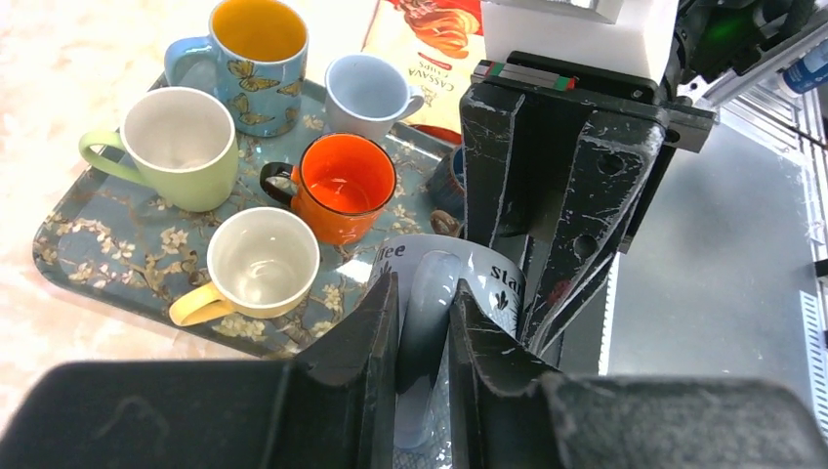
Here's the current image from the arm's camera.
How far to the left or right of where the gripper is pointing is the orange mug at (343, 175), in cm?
Left: 8.6cm
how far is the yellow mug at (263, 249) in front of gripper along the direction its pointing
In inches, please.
6.3in
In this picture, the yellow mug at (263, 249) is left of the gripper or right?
Left
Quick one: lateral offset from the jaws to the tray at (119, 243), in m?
Left: 0.278m
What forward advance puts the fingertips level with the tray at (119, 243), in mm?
160mm
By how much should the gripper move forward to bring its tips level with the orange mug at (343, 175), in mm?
269mm
